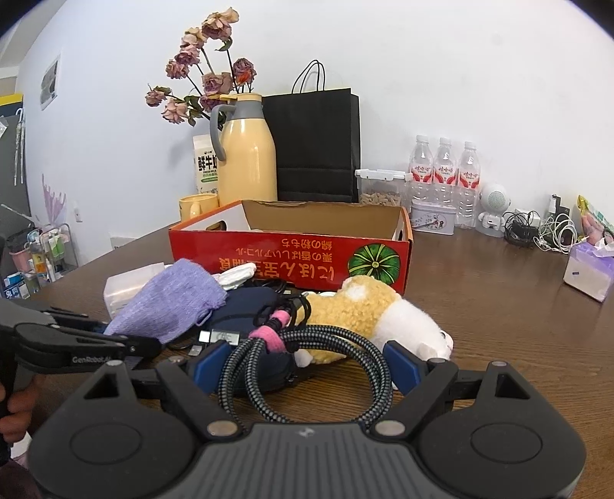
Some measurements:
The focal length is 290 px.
Measured from the camera, the spot at pixel [219, 227] sits behind the plush located at [368, 311] by 281 mm.
The 3D distance between the plush located at [368, 311] and the spot at pixel [159, 336] comes to 189 mm.
Judging by eye, the spot at pixel [159, 336] is 236 mm from the camera.
Relative to the camera, the bottles located at [443, 177] sit at a depth of 619 mm.
The camera's distance to the spot at pixel [344, 80] comes out to 638 mm.
The z-distance from the camera to the spot at pixel [114, 157] is 1016 mm.
